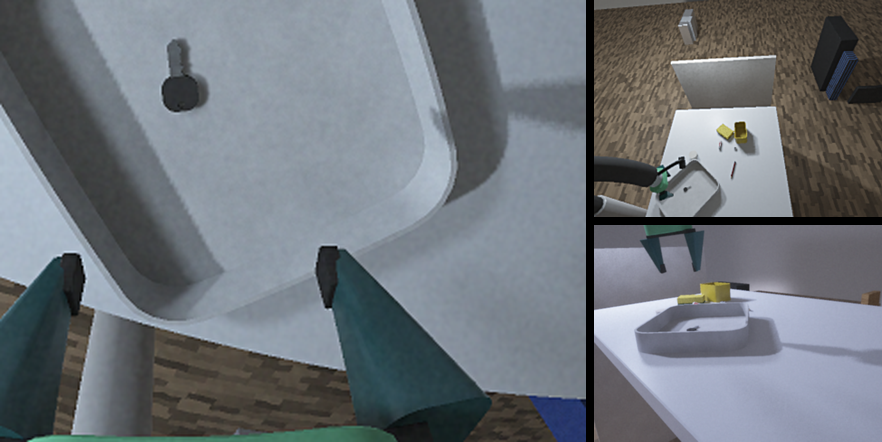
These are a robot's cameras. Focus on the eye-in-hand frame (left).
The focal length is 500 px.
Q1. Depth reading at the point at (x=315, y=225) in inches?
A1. 12.4

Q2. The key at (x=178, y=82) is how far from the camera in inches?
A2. 9.8

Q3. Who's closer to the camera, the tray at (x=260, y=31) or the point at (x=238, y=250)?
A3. tray at (x=260, y=31)

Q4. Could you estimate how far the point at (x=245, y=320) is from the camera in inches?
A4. 13.6

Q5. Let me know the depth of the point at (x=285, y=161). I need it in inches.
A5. 11.3

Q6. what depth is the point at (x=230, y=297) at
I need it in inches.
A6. 11.6

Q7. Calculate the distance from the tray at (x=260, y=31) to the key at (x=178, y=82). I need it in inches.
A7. 2.0

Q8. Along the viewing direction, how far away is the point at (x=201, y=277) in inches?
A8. 12.5

